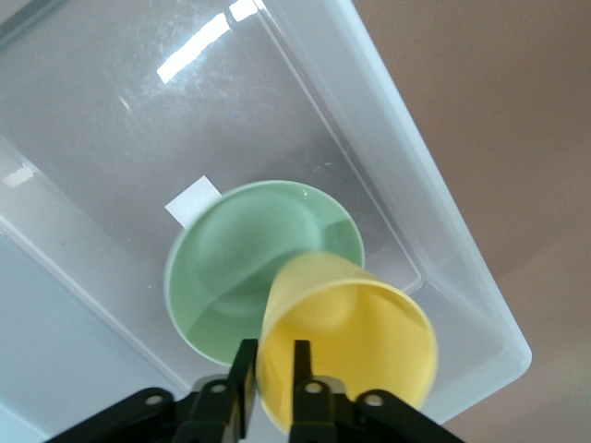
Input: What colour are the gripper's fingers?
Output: Black
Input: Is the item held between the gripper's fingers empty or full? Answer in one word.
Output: Empty
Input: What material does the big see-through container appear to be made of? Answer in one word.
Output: Plastic
Input: The small round pale mint-green bowl located at 250,263 to the cup located at 350,333, how far?
Output: 8.4 centimetres
